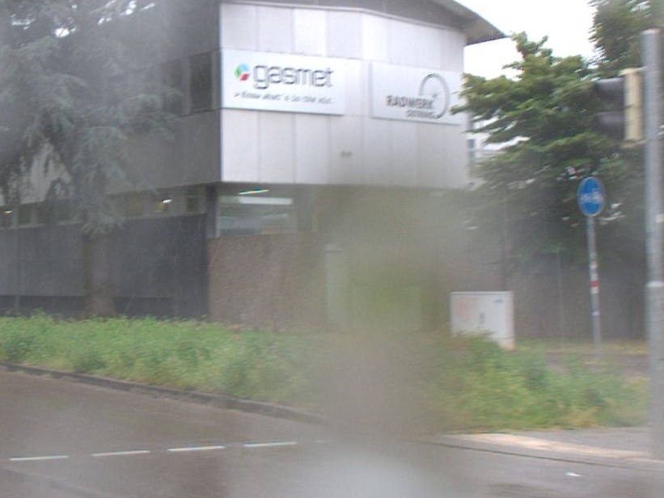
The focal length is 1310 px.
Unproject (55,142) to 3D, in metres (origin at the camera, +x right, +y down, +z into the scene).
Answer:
(-6.94, -2.55, 32.33)

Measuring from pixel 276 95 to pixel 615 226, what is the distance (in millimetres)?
11736

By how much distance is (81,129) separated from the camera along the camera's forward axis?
3198 cm

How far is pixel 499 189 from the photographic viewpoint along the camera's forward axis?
27764 mm

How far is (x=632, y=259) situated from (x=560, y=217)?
2329 mm

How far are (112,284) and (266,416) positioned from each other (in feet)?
75.3

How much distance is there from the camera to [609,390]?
1383cm

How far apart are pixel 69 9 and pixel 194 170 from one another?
5928mm

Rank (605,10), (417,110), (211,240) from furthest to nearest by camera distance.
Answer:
(417,110), (211,240), (605,10)

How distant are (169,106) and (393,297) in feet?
31.1

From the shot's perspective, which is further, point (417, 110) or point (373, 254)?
point (417, 110)

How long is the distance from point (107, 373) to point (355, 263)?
16.2 metres

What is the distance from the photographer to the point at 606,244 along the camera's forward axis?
87.9 feet

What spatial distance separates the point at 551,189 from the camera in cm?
2665

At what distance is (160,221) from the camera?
38421 mm

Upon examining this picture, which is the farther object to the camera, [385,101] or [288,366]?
[385,101]

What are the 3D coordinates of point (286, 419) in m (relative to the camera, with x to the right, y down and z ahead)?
(-0.48, 1.71, 13.67)

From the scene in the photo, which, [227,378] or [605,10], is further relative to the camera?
[605,10]

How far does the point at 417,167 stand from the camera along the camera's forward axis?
3917cm

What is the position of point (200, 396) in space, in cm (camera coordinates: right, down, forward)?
(-154, 167, 1536)

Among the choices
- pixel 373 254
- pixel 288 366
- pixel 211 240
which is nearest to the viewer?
pixel 288 366

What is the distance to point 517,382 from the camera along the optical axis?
13790mm

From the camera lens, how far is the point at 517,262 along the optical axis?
91.4ft
